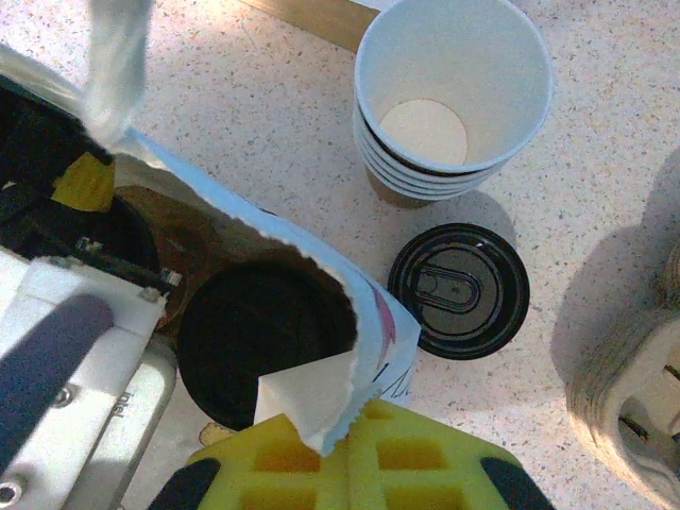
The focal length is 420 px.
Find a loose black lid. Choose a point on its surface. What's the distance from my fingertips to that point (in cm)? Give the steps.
Where the fingertips would meet: at (347, 413), depth ≈ 9.3 cm
Loose black lid: at (459, 289), depth ≈ 28.8 cm
Forward = object depth - fingertip depth = 28.8 - 9.3 = 19.5 cm
Right of the fingertips ≈ 8.0 cm
Down from the fingertips ≈ -1.4 cm
Distance = √(forward² + right² + down²) = √(19.5² + 8.0² + (-1.4)²) = 21.1 cm
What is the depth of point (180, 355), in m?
0.20
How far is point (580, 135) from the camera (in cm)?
32.7
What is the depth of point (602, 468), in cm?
30.0
